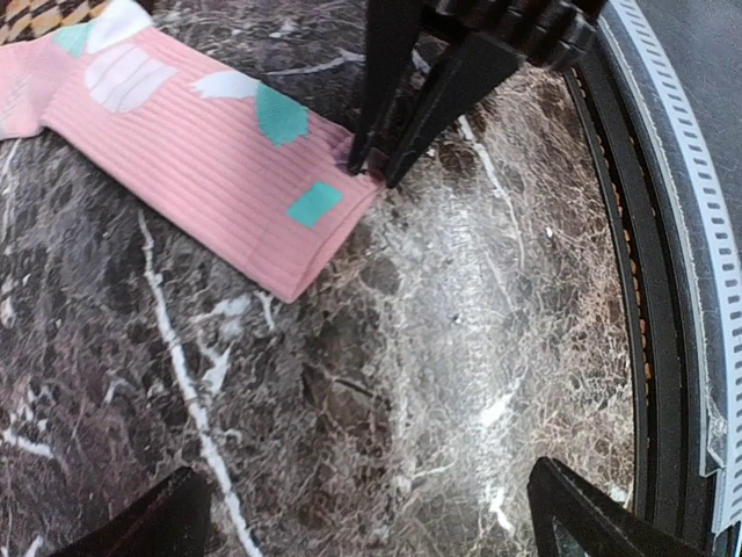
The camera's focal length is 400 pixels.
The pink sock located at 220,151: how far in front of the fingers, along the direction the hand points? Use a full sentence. For the fingertips to be even with the pink sock located at 220,151, the arm must advance 11.6 centimeters.
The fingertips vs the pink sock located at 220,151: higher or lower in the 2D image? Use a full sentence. In the 2D image, the fingertips appear lower than the pink sock located at 220,151.
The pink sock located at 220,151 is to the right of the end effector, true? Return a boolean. false
